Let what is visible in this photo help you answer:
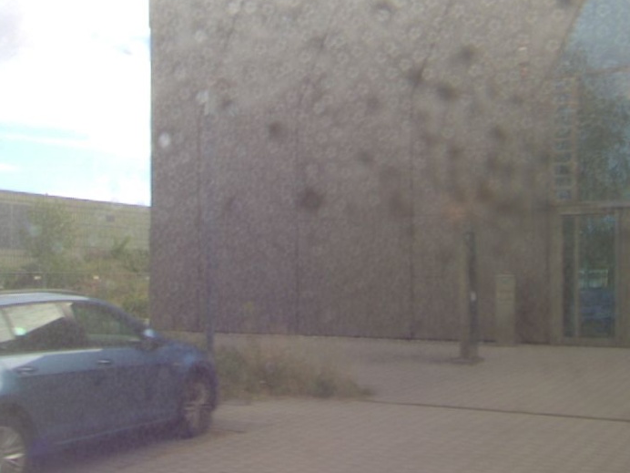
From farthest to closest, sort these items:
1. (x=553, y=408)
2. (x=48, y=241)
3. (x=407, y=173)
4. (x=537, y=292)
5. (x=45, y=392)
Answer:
(x=48, y=241)
(x=407, y=173)
(x=537, y=292)
(x=553, y=408)
(x=45, y=392)

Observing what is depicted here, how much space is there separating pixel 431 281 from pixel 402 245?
93 cm

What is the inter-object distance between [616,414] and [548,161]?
328 inches

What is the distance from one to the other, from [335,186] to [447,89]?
310 centimetres

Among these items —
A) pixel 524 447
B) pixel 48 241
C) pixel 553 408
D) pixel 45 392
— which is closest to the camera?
pixel 45 392

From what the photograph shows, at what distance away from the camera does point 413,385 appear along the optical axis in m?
12.3

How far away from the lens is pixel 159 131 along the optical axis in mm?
22144

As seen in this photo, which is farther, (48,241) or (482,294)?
(48,241)

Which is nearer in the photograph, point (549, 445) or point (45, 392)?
point (45, 392)

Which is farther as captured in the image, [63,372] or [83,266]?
[83,266]

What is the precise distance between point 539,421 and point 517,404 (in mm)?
1033

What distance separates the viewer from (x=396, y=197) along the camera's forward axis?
19.0 metres

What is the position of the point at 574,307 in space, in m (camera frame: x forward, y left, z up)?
(17.15, -4.80, -1.29)

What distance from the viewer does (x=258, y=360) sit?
1232cm

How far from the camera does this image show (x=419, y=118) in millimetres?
18801

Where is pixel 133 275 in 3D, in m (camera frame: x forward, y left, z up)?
(75.16, 15.51, -3.19)

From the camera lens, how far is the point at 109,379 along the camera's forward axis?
7.51m

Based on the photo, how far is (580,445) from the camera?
26.9 feet

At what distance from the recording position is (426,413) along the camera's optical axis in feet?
32.5

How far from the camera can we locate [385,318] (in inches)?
746

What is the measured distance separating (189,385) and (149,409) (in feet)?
2.32

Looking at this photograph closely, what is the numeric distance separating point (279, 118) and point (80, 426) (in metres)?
14.0

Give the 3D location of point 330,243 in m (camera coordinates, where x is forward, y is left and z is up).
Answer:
(19.70, -0.29, -0.16)
